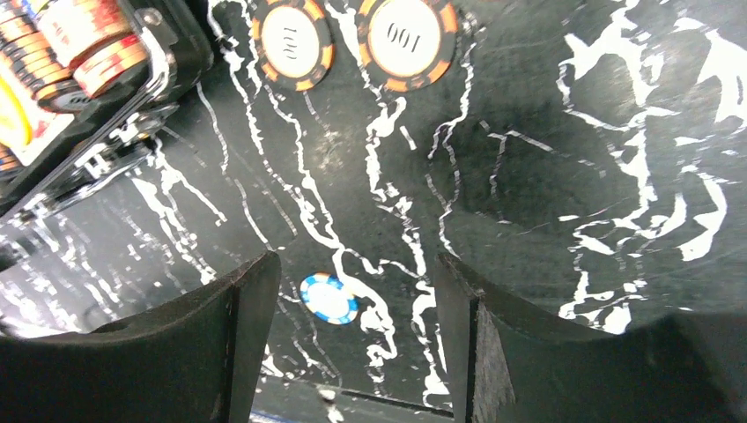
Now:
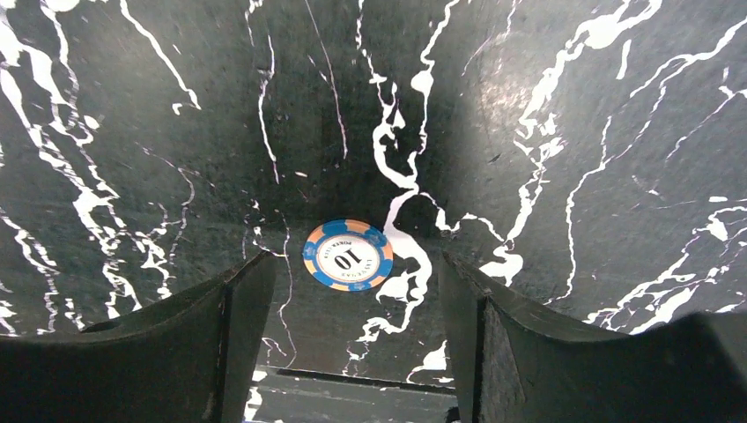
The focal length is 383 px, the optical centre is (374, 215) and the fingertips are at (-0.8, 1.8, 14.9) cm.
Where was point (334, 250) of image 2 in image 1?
[316, 294]
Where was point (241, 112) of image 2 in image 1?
[242, 219]
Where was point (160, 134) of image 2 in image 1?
[217, 237]
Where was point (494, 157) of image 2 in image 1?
[372, 219]
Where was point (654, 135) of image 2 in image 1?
[468, 179]
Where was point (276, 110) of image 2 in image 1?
[254, 214]
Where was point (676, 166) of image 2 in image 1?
[505, 198]
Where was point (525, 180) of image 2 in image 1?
[402, 230]
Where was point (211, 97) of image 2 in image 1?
[227, 214]
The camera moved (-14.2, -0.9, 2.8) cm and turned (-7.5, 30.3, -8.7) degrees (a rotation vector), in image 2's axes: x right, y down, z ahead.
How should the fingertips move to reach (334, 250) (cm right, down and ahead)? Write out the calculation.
Same point in image 1: (316, 294)
Lens distortion: small
Without the rotation = (316, 294) rotated by (7.5, -30.3, 8.7) degrees = (58, 226)
Disparity in x = 58 - 334 = -276 px
Pixels from centre = 58 - 374 = -316 px
Depth = (focal length * move right - pixels from centre * move ahead) / disparity = (383 * (-14.2) - (-316) * 2.8) / (-276) = (-5438.6 - (-884.8)) / (-276) = -4553.8 / (-276) = 16.5 cm
Right of the camera = (x - centre x) * depth / focal length = (334 - 374) * 16.5 / 383 = -1.7 cm
Down from the camera = (y - centre y) * depth / focal length = (250 - 215) * 16.5 / 383 = 1.5 cm
Offset = (right, down, depth) - fingertips = (-1.7, 1.5, 16.5) - (-0.8, 1.8, 14.9) = (-0.9, -0.3, 1.6) cm
Would closing now pinch that exact spot? maybe
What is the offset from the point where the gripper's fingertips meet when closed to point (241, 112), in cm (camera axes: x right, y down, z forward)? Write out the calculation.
Same point in image 1: (242, 219)
Lens distortion: small
Without the rotation = (242, 219) rotated by (7.5, -30.3, 8.7) degrees = (-69, 108)
Disparity in x = -69 - 241 = -310 px
Pixels from centre = -69 - 374 = -443 px
Depth = (focal length * move right - pixels from centre * move ahead) / disparity = (383 * (-14.2) - (-443) * 2.8) / (-310) = (-5438.6 - (-1240.4)) / (-310) = -4198.2 / (-310) = 13.5 cm
Right of the camera = (x - centre x) * depth / focal length = (241 - 374) * 13.5 / 383 = -4.7 cm
Down from the camera = (y - centre y) * depth / focal length = (112 - 215) * 13.5 / 383 = -3.6 cm
Offset = (right, down, depth) - fingertips = (-4.7, -3.6, 13.5) - (-0.8, 1.8, 14.9) = (-3.9, -5.4, -1.4) cm
Would closing now pinch that exact spot? no
